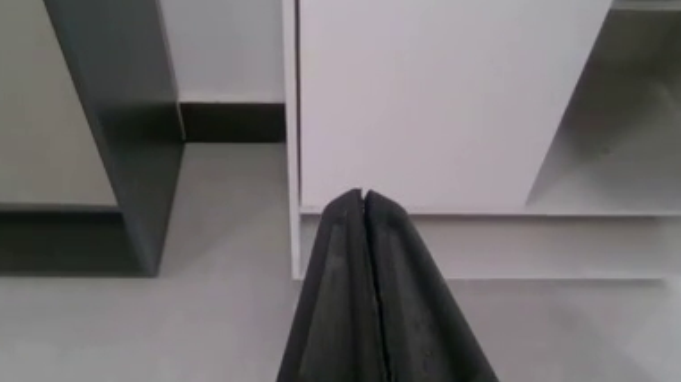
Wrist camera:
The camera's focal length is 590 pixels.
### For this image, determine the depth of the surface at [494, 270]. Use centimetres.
Close to 83.3 centimetres.

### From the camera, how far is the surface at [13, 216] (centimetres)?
About 81.5 centimetres from the camera.

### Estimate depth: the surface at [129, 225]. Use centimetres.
Estimated at 72.0 centimetres.

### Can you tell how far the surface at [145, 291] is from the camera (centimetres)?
79.8 centimetres, roughly.

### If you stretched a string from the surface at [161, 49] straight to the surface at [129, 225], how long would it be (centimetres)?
27.7 centimetres or so.

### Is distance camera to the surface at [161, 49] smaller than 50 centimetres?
no

